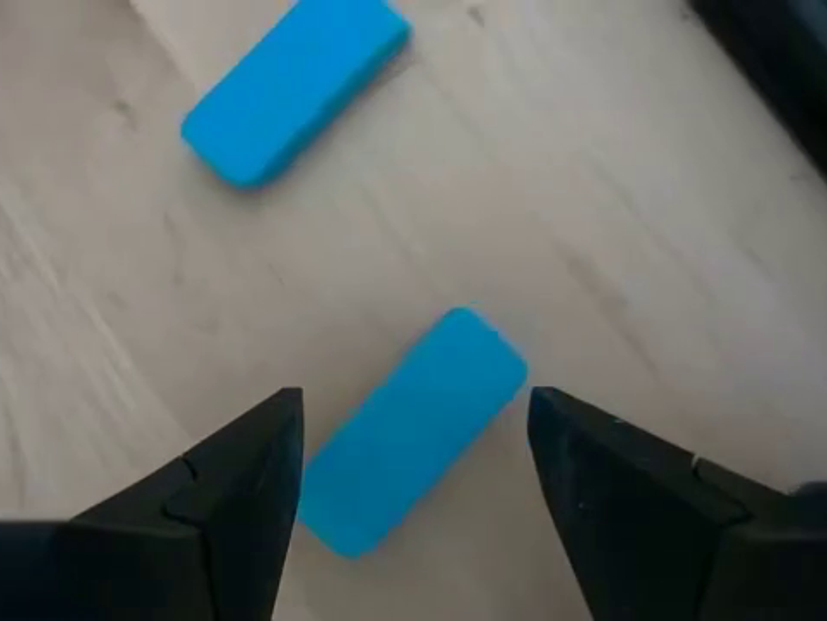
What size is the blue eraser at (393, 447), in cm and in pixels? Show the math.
Actual size: about 5.7 cm
Edges: (317, 533), (497, 333)
Apparent size = sqrt((497 - 317)^2 + (533 - 333)^2) = 269 px
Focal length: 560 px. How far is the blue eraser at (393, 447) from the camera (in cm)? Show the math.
Distance = focal length * actual size / apparent size = 560 * 5.7 / 269 = 11.9 cm
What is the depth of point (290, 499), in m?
0.09
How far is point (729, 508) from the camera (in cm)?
6.2
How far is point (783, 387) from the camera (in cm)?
13.1
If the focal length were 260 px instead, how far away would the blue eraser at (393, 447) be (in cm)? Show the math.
Distance = focal length * actual size / apparent size = 260 * 5.7 / 269 = 5.5 cm
